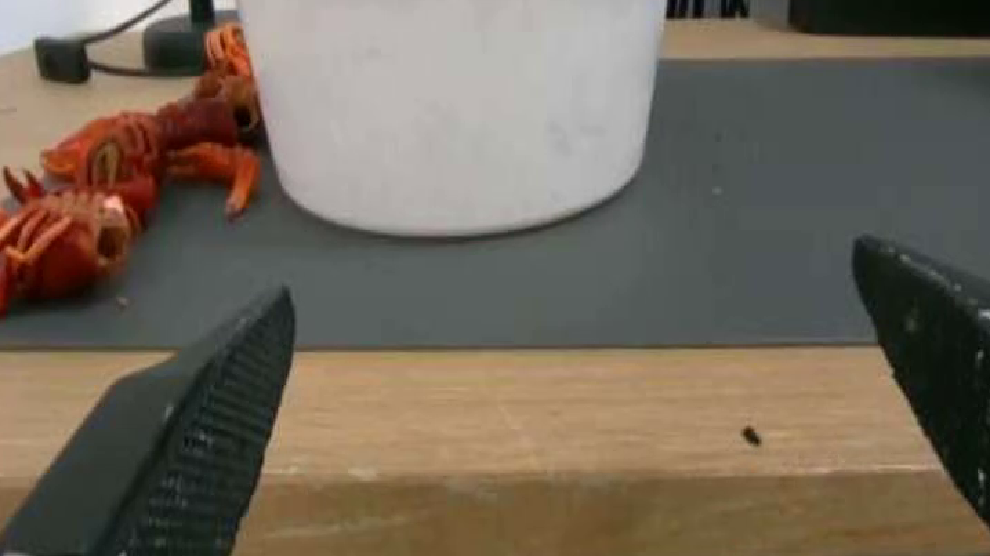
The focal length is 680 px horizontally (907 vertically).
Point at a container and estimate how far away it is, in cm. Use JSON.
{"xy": [456, 69], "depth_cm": 24.3}
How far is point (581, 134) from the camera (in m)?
0.273
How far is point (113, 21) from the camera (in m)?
0.794
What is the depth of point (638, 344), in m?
0.211
